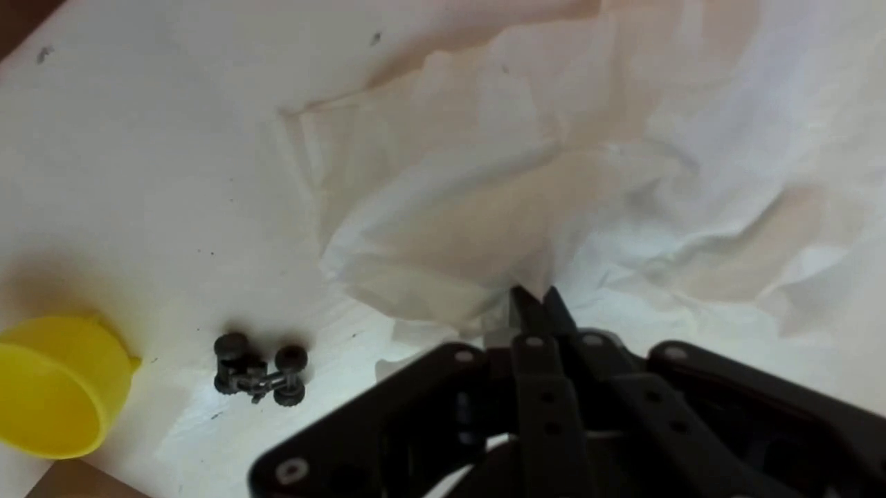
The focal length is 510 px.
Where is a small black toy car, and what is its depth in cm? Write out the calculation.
Position in the image: (260, 371)
Opposite edges: (217, 364), (301, 372)
Size in pixels = sqrt((301 - 217)^2 + (372 - 364)^2) = 84 px
Real size: about 3.5 cm
Distance from the camera = focal length * real size / size in pixels = 510 * 3.5 / 84 = 21.2 cm
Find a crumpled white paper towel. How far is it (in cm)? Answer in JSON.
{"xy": [443, 220], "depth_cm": 17.0}
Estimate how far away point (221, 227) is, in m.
0.20
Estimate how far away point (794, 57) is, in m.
0.15
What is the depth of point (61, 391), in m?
0.22
